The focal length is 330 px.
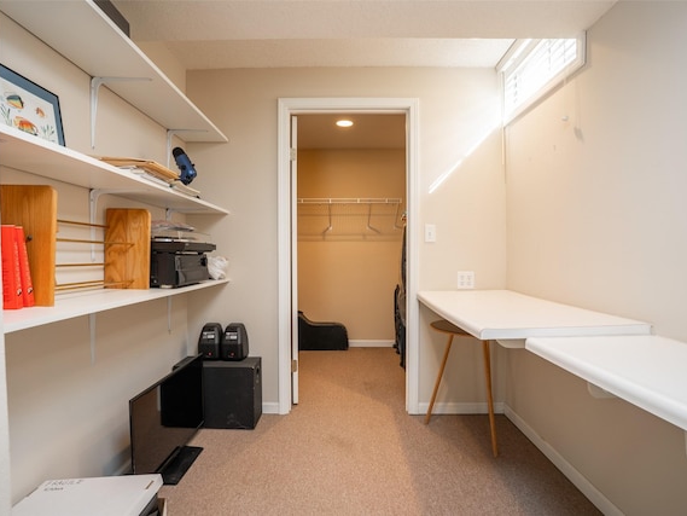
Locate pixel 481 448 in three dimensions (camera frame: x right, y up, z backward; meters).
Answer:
(0.74, -1.03, -1.80)

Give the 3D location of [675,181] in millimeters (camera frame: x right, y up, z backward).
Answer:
(1077, 247, -1084)

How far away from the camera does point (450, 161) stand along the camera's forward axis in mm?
2186

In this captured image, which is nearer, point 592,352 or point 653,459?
point 592,352

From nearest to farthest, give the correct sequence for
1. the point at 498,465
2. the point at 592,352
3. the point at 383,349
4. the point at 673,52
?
the point at 592,352
the point at 673,52
the point at 498,465
the point at 383,349

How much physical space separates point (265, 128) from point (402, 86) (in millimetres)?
947

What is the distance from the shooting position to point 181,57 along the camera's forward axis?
2065mm

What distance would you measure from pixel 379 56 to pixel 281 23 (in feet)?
2.66

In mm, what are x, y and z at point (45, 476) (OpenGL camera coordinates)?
(-1025, -751, -1137)

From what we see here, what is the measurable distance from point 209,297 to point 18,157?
4.57ft

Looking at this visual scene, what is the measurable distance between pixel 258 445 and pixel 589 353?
166 cm

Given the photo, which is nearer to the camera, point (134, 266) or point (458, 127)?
point (134, 266)

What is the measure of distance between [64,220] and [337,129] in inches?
101

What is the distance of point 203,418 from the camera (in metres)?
2.00

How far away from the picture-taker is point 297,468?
1.64 m

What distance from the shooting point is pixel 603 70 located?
4.54ft

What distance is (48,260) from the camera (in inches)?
37.6

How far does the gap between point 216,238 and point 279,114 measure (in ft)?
3.02

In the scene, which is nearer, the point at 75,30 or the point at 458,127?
the point at 75,30

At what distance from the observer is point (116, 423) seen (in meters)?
1.49

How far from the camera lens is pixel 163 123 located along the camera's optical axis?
189cm

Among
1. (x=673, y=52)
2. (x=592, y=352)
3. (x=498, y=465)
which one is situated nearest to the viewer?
(x=592, y=352)

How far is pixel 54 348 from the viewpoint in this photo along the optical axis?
45.7 inches
